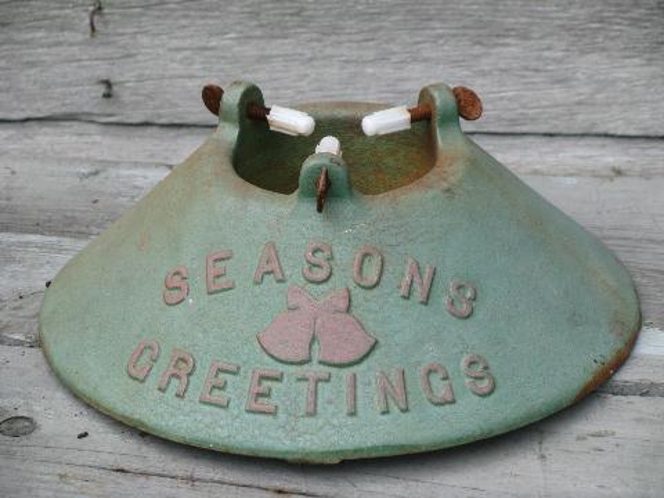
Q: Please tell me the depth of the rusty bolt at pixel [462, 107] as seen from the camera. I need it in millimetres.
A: 855 millimetres
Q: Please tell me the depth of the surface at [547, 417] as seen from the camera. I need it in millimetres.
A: 772 millimetres
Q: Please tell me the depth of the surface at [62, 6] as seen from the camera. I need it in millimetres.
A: 1135 millimetres
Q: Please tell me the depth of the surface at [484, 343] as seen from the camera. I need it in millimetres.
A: 768 millimetres
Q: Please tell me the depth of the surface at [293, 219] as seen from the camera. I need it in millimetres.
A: 778 millimetres
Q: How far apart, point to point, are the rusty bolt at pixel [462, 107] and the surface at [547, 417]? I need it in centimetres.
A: 18.3 centimetres
